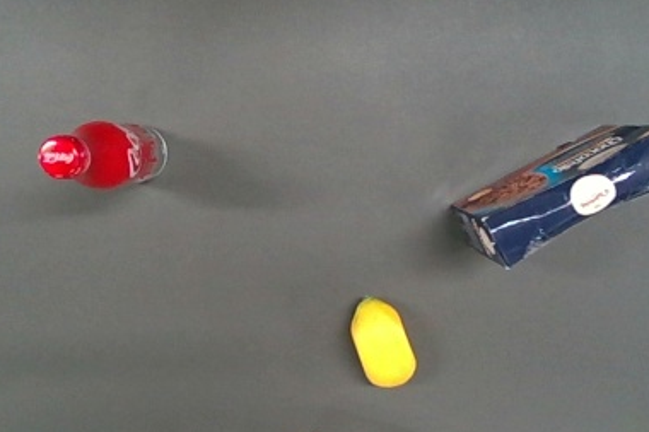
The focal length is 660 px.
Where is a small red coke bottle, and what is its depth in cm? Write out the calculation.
Pixel: (105, 156)
Opposite edges: (102, 122), (102, 188)
Size in pixels = 188 - 122 = 66 px
Physical size ≈ 4.8 cm
Distance = focal length × physical size / size in pixels = 660 × 4.8 / 66 = 48.0 cm
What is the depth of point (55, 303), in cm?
61.7
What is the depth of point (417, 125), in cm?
58.7
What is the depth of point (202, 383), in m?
0.625
